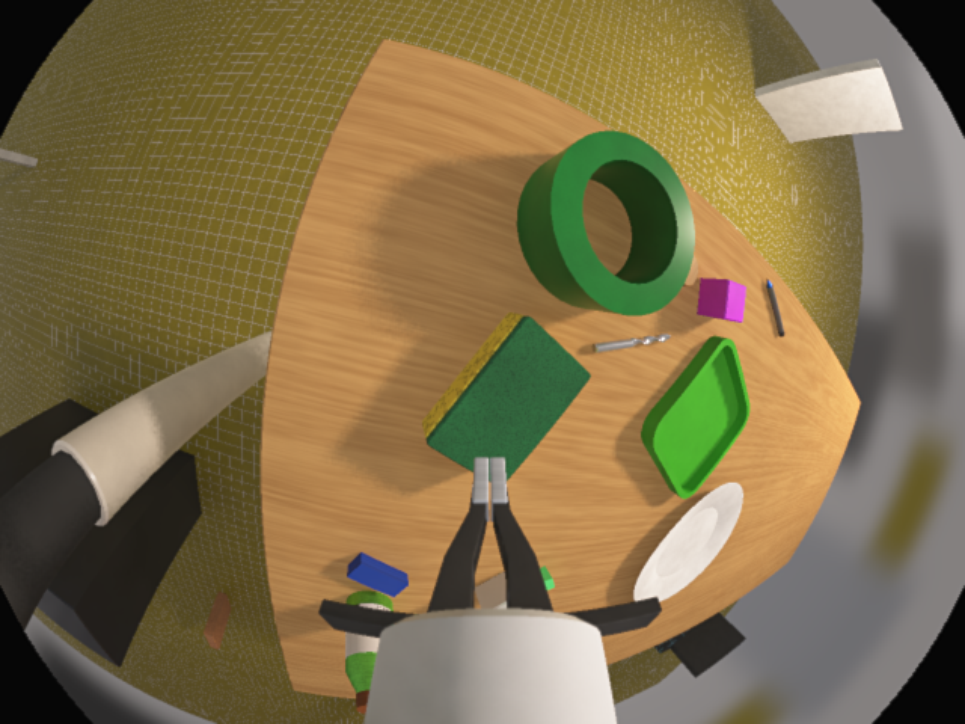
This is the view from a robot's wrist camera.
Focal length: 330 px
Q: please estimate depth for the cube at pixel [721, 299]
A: 9.0 in
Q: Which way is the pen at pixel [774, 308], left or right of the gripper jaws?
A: right
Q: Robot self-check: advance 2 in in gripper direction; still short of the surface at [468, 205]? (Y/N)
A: Y
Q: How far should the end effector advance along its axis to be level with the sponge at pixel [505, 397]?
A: 2.1 in
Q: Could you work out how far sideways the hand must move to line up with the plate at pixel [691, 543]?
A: right 11.4 in
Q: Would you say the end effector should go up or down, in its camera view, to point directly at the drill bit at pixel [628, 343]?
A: up
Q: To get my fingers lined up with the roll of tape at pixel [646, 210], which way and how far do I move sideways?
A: right 4.4 in
